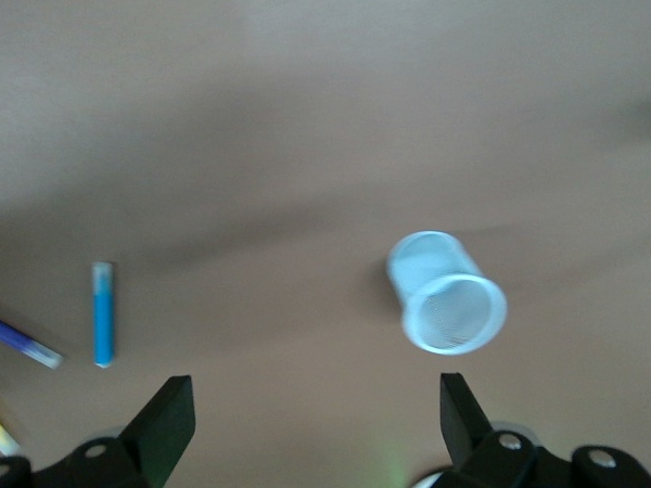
**Question:** Hit the blue cup from its right side, as seen in the image: would it move toward the picture's middle?
**Answer:** Yes.

**Question:** Seen from the wrist camera, if the arm fetches the blue cup and brings it back to the gripper's starting point, is the trip back a move to the left?
**Answer:** Yes.

